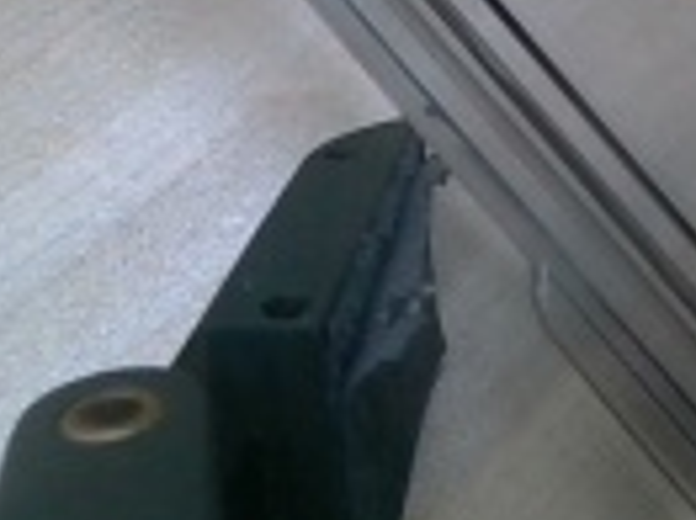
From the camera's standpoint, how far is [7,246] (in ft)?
0.374

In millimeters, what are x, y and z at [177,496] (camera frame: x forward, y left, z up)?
(62, 8, -12)

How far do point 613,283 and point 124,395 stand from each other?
61 millimetres

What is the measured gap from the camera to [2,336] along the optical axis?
0.368 ft

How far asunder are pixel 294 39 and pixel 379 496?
0.058 metres

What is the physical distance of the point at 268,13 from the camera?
12.2 centimetres

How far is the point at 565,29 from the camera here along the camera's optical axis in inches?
4.86

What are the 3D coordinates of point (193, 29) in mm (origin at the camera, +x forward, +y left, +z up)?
(121, 15, 24)

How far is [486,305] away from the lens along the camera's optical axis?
0.379 feet

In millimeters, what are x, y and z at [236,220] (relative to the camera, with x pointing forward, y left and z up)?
(116, 10, 4)

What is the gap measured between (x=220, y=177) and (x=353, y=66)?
18 mm

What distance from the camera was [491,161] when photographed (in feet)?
0.391

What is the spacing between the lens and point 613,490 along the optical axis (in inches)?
4.40

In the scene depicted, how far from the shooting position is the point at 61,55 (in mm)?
119

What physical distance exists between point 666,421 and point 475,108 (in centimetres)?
3.8

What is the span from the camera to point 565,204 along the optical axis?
0.118m

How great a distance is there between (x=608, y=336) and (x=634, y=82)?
2.9cm
